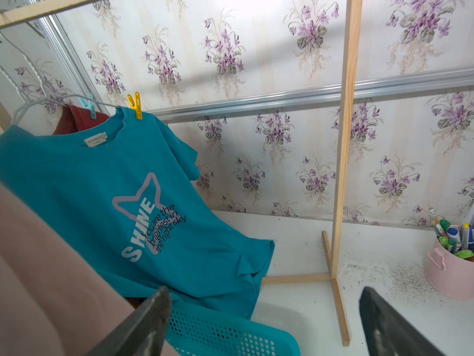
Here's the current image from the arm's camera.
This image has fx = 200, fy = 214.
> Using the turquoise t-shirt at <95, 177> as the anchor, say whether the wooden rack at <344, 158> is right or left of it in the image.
Right.
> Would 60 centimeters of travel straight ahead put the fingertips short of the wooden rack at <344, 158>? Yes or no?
No.
